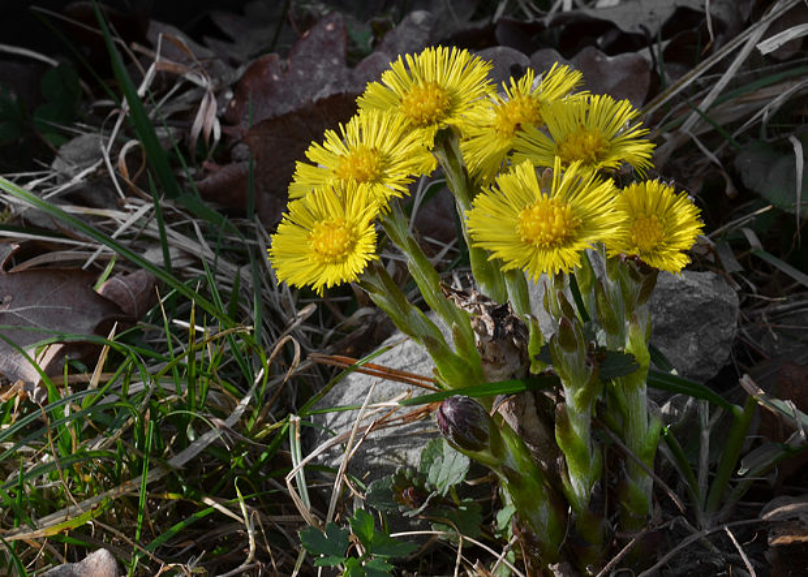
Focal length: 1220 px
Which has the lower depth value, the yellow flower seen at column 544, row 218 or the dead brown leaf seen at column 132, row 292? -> yellow flower
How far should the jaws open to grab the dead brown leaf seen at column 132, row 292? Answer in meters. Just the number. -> 0.017
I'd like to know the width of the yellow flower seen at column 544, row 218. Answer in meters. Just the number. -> 0.029
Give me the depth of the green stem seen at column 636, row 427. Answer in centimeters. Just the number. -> 26.9
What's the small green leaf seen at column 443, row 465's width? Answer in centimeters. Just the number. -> 1.2
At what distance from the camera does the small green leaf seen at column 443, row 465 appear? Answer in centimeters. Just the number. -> 29.3
